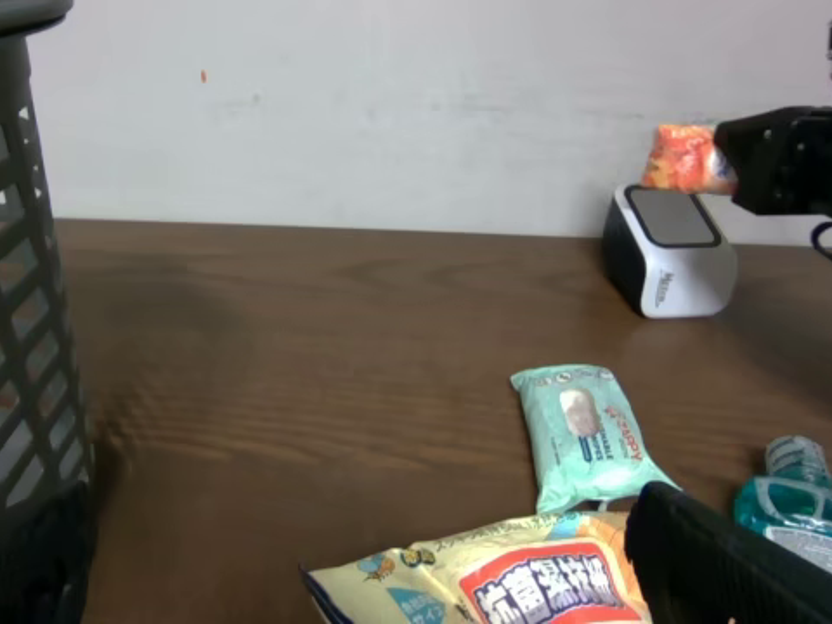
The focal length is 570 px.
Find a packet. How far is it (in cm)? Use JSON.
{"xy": [683, 160], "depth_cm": 42.3}
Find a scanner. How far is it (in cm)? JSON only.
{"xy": [675, 252], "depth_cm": 48.8}
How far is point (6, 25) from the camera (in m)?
0.174
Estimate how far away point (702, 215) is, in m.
0.516
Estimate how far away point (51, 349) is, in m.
0.255
